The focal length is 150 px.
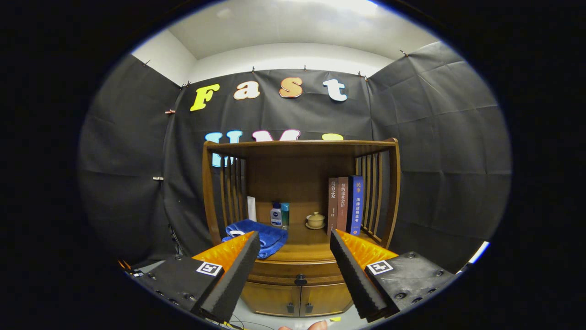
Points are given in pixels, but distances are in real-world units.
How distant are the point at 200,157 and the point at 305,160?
867mm

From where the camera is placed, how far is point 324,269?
0.34m

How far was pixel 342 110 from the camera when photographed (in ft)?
3.54

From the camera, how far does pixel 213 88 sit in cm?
105.4

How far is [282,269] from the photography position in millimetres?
342

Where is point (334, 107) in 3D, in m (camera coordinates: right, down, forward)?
(0.306, -0.580, 1.078)

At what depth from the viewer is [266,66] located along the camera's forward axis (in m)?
1.11

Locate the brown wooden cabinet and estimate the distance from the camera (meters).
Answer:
[300, 219], 0.691 meters

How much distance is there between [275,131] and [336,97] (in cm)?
61.3

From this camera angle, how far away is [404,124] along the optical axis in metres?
0.79

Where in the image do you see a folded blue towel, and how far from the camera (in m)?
[274, 237], 0.433 m

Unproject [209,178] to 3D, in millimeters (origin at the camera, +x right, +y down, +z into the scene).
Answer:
(-245, 24, 374)

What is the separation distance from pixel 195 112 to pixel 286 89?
2.768 feet

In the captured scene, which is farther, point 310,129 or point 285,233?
point 310,129

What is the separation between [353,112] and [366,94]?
12.17 inches

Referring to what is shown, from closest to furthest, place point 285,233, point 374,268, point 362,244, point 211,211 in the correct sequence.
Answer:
point 374,268, point 362,244, point 211,211, point 285,233

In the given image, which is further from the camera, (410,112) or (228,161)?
(410,112)

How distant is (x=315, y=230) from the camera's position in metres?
0.60

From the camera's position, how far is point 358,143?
355mm

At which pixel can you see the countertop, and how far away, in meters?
(302, 250), 0.428 meters
